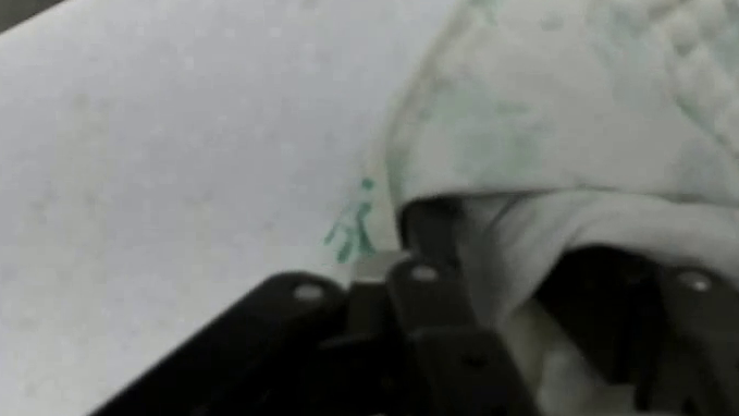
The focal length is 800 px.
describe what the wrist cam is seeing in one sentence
Black gripper fingers are at a pale cloth with faint green patches, lying on a white surface that has a small green mark on it.
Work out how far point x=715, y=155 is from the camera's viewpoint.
About 15.5 cm.
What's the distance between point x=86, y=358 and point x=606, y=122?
About 13.1 cm.
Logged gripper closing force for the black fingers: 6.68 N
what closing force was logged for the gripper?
6.68 N
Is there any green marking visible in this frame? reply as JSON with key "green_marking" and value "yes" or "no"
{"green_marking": "yes"}
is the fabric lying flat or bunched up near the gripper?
bunched up, with folds
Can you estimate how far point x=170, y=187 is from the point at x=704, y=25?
About 11.9 cm.
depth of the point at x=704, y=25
About 15.7 cm.
